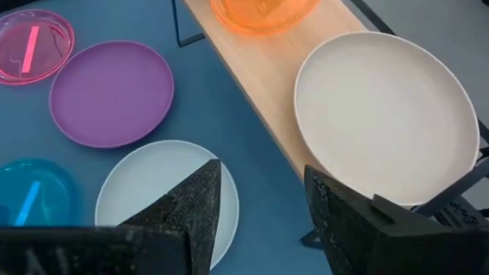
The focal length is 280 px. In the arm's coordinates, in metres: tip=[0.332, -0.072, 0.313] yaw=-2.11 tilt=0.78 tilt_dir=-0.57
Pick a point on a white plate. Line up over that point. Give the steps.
White plate: pixel (386, 119)
Going straight down, the gripper lands at: (232, 224)
Offset right in the picture ≈ 0.177 m
Offset up in the picture ≈ 0.109 m
Picture right, in the arm's axes = (cos(yaw), sin(yaw)) = (cos(-2.11), sin(-2.11)) = (-0.513, -0.858)
Picture up, in the arm's axes = (-sin(yaw), cos(yaw)) = (0.858, -0.513)
Move = offset right × picture right + offset up × picture up = 0.177 × (-0.513, -0.858) + 0.109 × (0.858, -0.513) = (0.003, -0.208) m
New position = tip + move = (0.332, -0.072) + (0.003, -0.208) = (0.335, -0.280) m
Length of the move = √(0.003² + (-0.208)²) = 0.208 m
Lined up to begin with (within 0.02 m)? 0.208 ≥ 0.02, so no
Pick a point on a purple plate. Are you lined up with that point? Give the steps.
Purple plate: pixel (111, 96)
Going straight down, the gripper lands at: (232, 224)
Offset right in the picture ≈ -0.203 m
Offset up in the picture ≈ 0.197 m
Picture right, in the arm's axes = (cos(yaw), sin(yaw)) = (cos(-2.11), sin(-2.11)) = (-0.513, -0.858)
Picture up, in the arm's axes = (-sin(yaw), cos(yaw)) = (0.858, -0.513)
Move = offset right × picture right + offset up × picture up = -0.203 × (-0.513, -0.858) + 0.197 × (0.858, -0.513) = (0.273, 0.073) m
New position = tip + move = (0.332, -0.072) + (0.273, 0.073) = (0.605, 0.001) m
Length of the move = √(0.273² + 0.073²) = 0.283 m
Lined up (within 0.02 m)? 0.283 ≥ 0.02, so no
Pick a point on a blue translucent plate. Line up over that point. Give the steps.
Blue translucent plate: pixel (25, 196)
Going straight down, the gripper lands at: (232, 224)
Offset right in the picture ≈ -0.299 m
Offset up in the picture ≈ 0.033 m
Picture right, in the arm's axes = (cos(yaw), sin(yaw)) = (cos(-2.11), sin(-2.11)) = (-0.513, -0.858)
Picture up, in the arm's axes = (-sin(yaw), cos(yaw)) = (0.858, -0.513)
Move = offset right × picture right + offset up × picture up = -0.299 × (-0.513, -0.858) + 0.033 × (0.858, -0.513) = (0.182, 0.240) m
New position = tip + move = (0.332, -0.072) + (0.182, 0.240) = (0.514, 0.168) m
Length of the move = √(0.182² + 0.240²) = 0.301 m
Lined up to begin with (within 0.02 m)? 0.301 ≥ 0.02, so no
